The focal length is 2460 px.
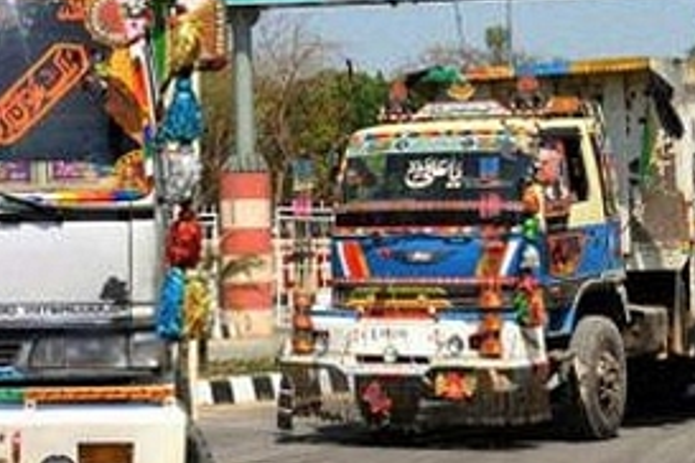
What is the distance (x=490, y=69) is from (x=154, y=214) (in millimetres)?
12416

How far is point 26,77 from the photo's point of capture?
852cm

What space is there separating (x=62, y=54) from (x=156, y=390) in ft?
4.09

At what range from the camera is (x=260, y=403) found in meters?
25.3

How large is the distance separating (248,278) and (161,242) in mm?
26042

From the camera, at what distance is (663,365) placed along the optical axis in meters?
22.6

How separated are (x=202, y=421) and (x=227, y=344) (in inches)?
394

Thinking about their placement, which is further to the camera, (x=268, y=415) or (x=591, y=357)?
(x=268, y=415)

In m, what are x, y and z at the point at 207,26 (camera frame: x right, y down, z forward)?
(-0.52, -0.76, 9.08)

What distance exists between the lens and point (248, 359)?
2960cm

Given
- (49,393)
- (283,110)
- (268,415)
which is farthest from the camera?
(283,110)

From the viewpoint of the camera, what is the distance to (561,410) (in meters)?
19.5

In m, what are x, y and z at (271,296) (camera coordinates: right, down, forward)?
(-1.10, 0.94, 35.56)

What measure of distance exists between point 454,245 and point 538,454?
67.1 inches

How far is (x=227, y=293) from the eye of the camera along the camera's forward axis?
34.5 metres

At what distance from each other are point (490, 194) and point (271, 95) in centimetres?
4435

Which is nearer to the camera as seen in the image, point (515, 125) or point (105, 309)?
point (105, 309)

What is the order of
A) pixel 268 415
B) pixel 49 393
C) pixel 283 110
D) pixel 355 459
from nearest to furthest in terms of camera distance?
pixel 49 393
pixel 355 459
pixel 268 415
pixel 283 110

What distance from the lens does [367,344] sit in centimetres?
1882

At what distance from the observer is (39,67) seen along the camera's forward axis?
8557 mm

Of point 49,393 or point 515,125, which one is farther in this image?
point 515,125

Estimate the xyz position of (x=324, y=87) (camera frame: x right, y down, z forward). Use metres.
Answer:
(-0.57, -3.56, 60.85)

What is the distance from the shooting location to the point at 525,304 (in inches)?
722
